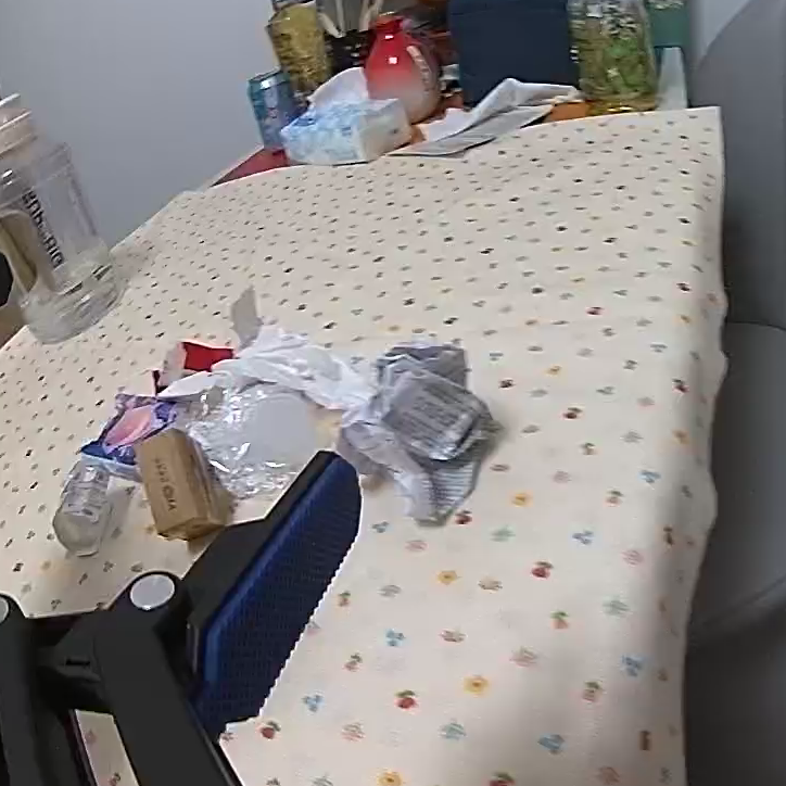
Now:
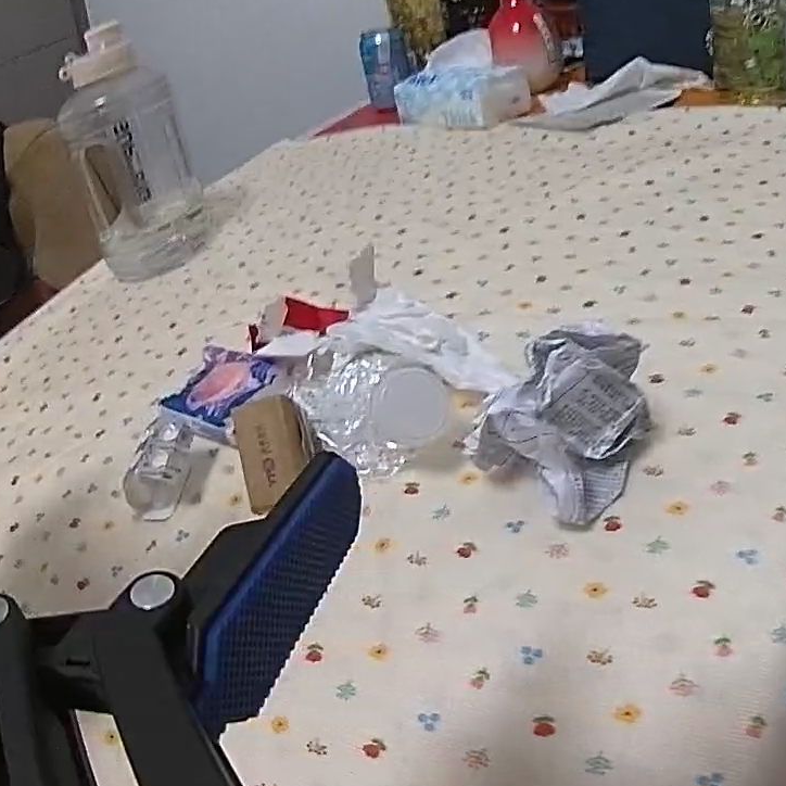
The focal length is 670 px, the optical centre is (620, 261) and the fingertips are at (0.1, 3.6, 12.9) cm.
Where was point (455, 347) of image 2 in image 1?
[327, 373]
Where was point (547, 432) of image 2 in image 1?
[389, 438]
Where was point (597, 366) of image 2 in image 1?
[426, 376]
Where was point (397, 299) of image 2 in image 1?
[278, 333]
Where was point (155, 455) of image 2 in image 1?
[77, 496]
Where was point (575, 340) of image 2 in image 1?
[411, 354]
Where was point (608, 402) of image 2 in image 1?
[444, 407]
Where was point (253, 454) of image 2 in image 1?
[154, 484]
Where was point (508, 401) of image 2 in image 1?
[361, 414]
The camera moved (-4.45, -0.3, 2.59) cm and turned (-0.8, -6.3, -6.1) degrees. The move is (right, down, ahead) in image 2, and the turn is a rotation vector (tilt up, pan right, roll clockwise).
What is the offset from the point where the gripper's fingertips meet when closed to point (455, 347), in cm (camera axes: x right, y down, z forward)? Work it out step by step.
In image 1: (327, 373)
Lens distortion: too large to triangulate
Depth ≈ 32.6 cm
Right of the camera ≈ -8.2 cm
Down from the camera ≈ 4.3 cm
Offset = (right, down, depth) - fingertips = (-8.2, 4.3, 32.6) - (0.1, 3.6, 12.9) = (-8.3, 0.7, 19.7) cm
If I closed now, would that point be between the fingertips? no
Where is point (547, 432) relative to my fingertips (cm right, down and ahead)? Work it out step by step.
In image 1: (389, 438)
Lens distortion: too large to triangulate
Depth ≈ 23.7 cm
Right of the camera ≈ -2.6 cm
Down from the camera ≈ 6.2 cm
Offset = (right, down, depth) - fingertips = (-2.6, 6.2, 23.7) - (0.1, 3.6, 12.9) = (-2.7, 2.6, 10.8) cm
If I closed now, would that point be between the fingertips? no
